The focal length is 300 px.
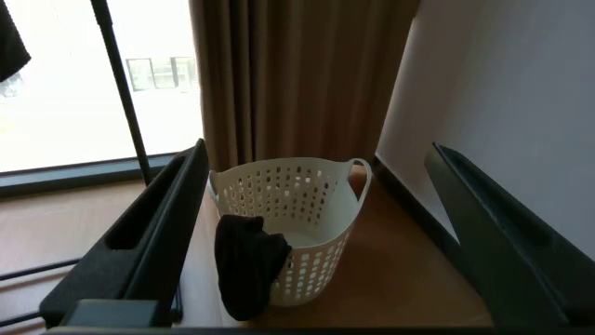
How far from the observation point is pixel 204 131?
100.6 cm

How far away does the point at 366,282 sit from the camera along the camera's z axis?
918mm

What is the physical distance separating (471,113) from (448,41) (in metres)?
0.24

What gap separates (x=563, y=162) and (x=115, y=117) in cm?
141.0

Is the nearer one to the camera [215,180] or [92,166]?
[215,180]

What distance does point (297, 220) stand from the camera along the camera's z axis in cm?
99.7

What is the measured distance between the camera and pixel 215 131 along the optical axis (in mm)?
1014

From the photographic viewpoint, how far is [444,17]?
36.70 inches

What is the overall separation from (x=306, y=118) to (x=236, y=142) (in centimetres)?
26.6

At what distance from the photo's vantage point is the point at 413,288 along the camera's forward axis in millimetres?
911

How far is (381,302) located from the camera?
86.6 cm

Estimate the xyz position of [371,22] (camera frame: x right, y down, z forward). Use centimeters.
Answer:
(24.9, -48.3, 99.5)

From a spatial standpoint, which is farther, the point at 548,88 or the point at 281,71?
the point at 281,71

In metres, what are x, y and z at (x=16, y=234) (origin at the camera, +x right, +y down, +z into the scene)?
(-0.885, 0.211, 0.935)

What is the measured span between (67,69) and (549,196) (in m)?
1.49

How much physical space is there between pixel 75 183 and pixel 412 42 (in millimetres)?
1344

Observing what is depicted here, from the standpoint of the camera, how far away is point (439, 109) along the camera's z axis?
3.249 feet

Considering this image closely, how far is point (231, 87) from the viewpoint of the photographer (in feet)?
3.06

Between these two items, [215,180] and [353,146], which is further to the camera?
[353,146]

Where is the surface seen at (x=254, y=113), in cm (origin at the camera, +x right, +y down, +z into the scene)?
(-14.2, -18.4, 100.8)

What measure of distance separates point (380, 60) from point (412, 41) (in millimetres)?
124
